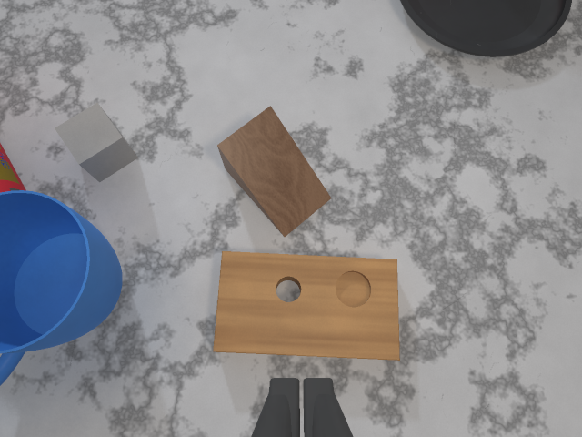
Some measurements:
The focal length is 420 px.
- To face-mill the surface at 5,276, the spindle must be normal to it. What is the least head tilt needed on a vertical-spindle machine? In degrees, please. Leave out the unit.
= 77
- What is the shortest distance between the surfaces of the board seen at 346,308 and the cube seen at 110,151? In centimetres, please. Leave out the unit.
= 9
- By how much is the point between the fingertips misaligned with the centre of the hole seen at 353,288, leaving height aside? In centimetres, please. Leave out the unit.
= 6
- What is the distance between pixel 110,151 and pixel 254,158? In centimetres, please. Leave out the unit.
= 9
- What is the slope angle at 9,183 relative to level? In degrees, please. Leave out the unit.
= 70
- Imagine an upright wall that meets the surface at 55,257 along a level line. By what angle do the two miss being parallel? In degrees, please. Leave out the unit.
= 90
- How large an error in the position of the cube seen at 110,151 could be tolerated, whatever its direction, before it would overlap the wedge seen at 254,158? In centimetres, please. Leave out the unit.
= 6
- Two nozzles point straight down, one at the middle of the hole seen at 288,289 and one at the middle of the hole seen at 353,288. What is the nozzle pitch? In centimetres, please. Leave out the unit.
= 4
